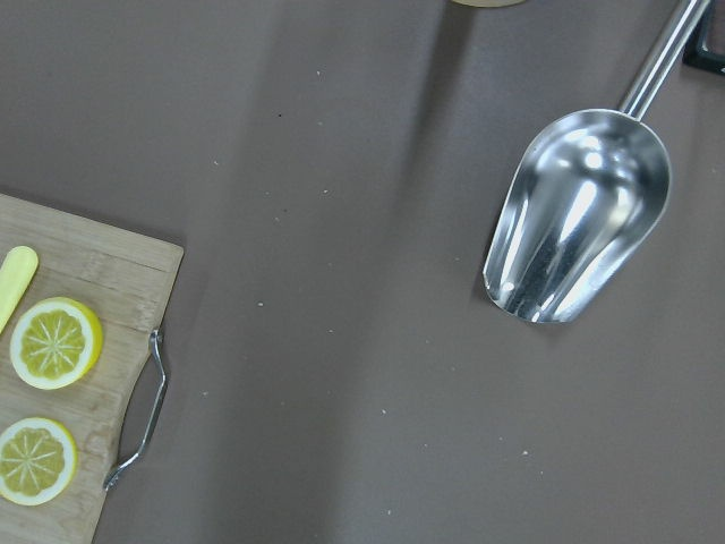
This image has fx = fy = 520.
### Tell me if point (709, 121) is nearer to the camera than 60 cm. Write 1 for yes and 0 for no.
1

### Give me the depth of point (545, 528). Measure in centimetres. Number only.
36.2

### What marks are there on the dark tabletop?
It is dotted with small light and dark specks.

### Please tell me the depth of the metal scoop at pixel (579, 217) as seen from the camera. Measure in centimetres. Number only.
36.0

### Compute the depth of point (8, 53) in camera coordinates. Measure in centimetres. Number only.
40.6

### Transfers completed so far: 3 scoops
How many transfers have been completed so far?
3 scoops

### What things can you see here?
A shiny metal scoop, a wooden board with a metal handle, two cut lemon pieces, a yellow-handled item, and parts of two other objects at the top edge are on a dark surface.

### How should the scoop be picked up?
Grip it by its long handle.

